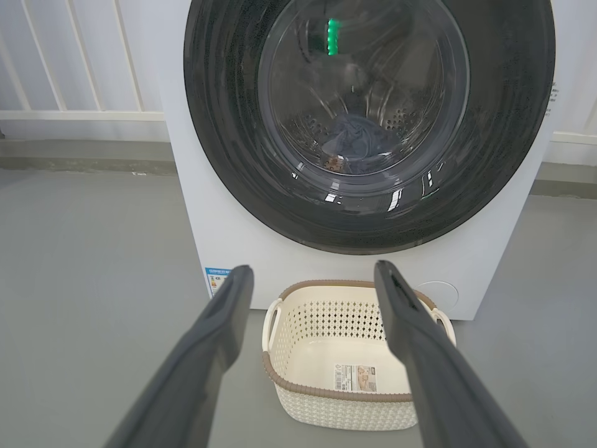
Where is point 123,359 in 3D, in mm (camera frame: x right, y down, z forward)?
(-327, 254, 590)

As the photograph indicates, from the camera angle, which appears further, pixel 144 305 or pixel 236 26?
pixel 144 305

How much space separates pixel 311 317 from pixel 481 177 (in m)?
0.386

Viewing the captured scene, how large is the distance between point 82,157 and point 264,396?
123.4 centimetres

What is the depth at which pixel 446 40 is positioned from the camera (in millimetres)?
354

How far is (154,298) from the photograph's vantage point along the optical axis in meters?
0.722

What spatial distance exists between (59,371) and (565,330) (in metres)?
1.003

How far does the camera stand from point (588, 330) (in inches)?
23.39

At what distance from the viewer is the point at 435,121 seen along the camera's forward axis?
0.423 meters

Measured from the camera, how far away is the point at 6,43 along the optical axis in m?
1.170

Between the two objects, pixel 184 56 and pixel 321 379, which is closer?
pixel 184 56

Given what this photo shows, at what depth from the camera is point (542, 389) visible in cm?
49.6

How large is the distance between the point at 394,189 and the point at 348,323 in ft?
0.931

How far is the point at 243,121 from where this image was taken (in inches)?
17.30

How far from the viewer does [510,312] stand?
0.650 meters

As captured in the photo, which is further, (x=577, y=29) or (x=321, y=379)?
(x=321, y=379)

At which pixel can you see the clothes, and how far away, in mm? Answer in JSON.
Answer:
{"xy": [354, 142], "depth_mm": 477}

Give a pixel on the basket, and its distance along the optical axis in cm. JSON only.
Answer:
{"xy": [329, 324], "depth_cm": 60.1}

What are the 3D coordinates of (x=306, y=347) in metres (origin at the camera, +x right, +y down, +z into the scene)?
(0.016, 0.240, 0.594)
